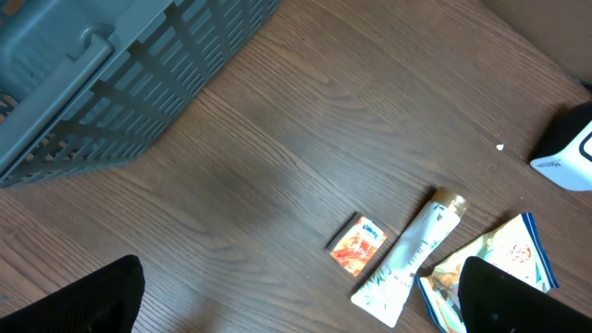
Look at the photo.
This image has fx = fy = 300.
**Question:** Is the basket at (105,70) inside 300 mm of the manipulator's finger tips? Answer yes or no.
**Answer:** Yes.

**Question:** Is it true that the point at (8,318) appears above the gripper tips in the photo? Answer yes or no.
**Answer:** No.

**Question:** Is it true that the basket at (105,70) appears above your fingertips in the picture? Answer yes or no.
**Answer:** Yes.

